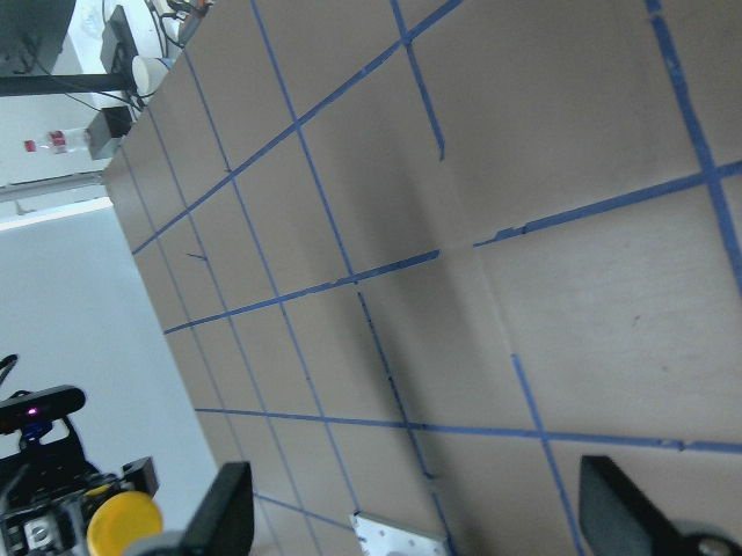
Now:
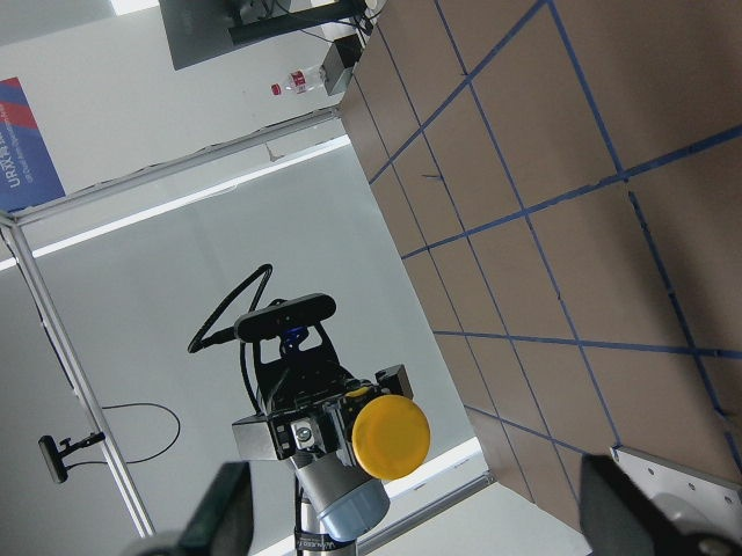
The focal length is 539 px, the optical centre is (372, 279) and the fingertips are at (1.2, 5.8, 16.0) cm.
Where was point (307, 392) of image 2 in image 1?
[47, 488]
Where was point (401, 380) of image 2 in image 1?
[147, 473]
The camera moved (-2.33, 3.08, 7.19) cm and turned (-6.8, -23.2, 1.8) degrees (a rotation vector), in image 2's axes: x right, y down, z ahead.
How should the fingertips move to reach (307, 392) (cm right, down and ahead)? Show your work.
Match in image 1: (47, 488)
Lens distortion: too large to triangulate
Estimated depth ≈ 41.0 cm
Right of the camera = (x − centre x) × depth ÷ focal length = (307 − 372) × 41.0 ÷ 539 = -4.9 cm
Down from the camera = (y − centre y) × depth ÷ focal length = (392 − 279) × 41.0 ÷ 539 = 8.6 cm
Offset = (right, down, depth) − fingertips = (-4.9, 8.6, 41.0) − (1.2, 5.8, 16.0) = (-6.1, 2.8, 25.0) cm
Between the fingers? no
